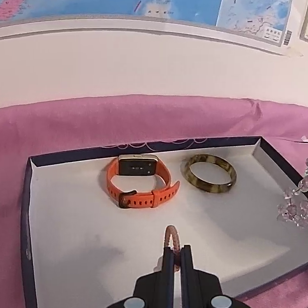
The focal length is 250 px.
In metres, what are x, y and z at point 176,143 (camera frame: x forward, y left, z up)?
(0.294, -0.026, 0.012)

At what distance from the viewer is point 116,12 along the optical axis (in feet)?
0.927

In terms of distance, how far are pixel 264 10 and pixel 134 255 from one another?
0.391 metres

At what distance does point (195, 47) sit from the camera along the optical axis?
0.343 m

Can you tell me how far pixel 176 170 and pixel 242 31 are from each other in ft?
0.805

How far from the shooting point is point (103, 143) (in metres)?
0.351

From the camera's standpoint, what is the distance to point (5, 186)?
24.4 centimetres

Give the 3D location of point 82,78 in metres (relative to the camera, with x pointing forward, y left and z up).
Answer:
(0.321, 0.096, 0.103)

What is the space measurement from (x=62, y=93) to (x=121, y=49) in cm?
9.6

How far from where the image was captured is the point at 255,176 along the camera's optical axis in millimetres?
306

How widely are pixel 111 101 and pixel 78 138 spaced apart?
0.066 metres

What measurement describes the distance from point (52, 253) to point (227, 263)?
15.0 cm

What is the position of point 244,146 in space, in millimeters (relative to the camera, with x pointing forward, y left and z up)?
(333, -125, 12)

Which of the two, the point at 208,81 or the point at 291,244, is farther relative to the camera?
the point at 208,81

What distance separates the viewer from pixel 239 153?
336mm

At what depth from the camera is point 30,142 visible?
0.313 meters

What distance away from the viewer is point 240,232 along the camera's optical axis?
0.744ft

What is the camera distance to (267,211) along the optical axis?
0.256 m

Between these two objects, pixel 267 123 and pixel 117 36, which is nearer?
pixel 117 36

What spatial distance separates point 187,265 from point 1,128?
0.303 m

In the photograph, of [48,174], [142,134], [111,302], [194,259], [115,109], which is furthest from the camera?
[142,134]

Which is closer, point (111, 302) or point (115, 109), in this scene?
point (111, 302)

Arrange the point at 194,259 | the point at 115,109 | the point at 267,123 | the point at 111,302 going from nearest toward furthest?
the point at 111,302
the point at 194,259
the point at 115,109
the point at 267,123
